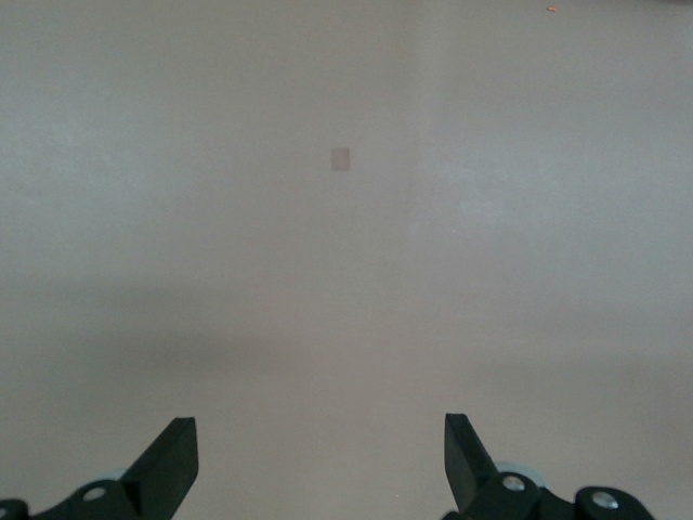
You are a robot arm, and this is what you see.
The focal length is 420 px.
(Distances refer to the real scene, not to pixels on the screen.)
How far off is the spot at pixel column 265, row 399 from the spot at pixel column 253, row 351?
2.7 inches
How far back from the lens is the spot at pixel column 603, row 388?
23.6 inches
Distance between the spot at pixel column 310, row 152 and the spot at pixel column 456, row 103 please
7.9 inches
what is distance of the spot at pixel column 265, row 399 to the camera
22.4 inches
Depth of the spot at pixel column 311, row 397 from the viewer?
22.5 inches
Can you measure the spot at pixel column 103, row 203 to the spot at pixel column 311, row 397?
14.5 inches
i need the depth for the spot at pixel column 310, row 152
21.2 inches
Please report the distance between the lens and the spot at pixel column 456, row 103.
21.4 inches
